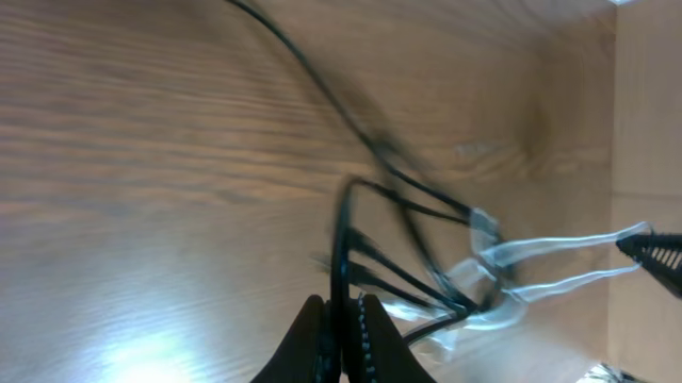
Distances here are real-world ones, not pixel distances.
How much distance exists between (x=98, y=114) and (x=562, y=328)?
79.9cm

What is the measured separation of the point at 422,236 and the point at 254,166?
231 mm

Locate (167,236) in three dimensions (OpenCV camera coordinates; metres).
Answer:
(-0.139, 0.035, 0.272)

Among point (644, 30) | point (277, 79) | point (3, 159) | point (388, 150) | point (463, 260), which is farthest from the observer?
point (644, 30)

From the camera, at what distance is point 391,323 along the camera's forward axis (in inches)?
2.96

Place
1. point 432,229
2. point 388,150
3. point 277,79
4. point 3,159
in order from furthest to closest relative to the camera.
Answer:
point 432,229 → point 388,150 → point 277,79 → point 3,159

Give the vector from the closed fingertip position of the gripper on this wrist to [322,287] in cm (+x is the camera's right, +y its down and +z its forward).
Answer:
(-2.1, 6.5, 25.9)

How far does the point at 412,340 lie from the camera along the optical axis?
0.434 m

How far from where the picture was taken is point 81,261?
24.1 centimetres

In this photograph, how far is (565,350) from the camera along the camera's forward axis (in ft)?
2.233

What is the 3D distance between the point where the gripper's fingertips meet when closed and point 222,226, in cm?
22.4

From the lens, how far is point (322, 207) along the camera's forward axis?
0.349 m

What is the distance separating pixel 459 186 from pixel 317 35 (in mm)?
269

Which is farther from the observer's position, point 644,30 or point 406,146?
point 644,30

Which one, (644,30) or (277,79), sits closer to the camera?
(277,79)

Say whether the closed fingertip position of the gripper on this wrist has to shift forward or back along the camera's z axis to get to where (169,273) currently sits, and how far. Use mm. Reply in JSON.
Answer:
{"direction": "forward", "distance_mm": 179}

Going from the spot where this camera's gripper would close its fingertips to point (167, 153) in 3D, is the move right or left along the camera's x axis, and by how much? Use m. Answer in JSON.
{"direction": "left", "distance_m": 0.136}

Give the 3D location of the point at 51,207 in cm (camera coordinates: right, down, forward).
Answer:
(-19.7, 1.1, 23.0)

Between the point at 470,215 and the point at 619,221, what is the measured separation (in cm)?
51.8

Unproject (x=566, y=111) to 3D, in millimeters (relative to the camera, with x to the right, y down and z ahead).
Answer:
(409, -148, 630)

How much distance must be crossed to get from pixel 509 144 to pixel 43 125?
1.800ft

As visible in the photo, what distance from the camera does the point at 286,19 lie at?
317mm

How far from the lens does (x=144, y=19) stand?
0.836ft

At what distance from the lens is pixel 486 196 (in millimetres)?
503

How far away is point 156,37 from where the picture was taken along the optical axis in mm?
259

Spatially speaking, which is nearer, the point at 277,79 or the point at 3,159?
the point at 3,159

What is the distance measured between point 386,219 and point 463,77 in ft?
0.740
